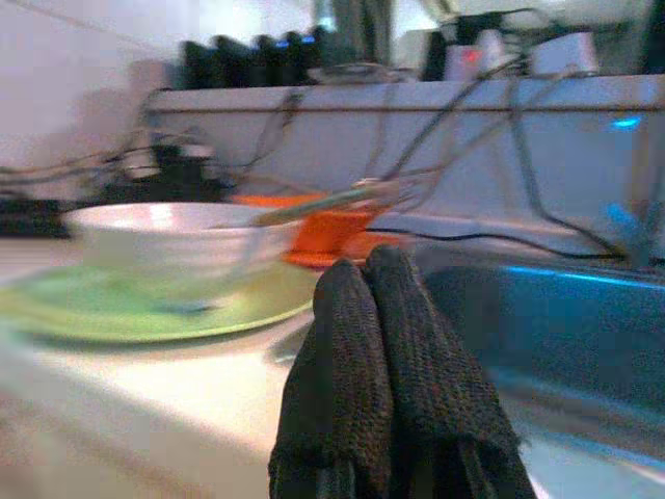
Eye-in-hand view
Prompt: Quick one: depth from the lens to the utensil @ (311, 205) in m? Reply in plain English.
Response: The depth is 0.251 m.

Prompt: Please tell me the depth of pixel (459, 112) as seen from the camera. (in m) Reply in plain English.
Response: Maybe 0.578 m.

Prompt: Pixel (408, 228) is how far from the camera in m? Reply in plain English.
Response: 0.641 m or so.

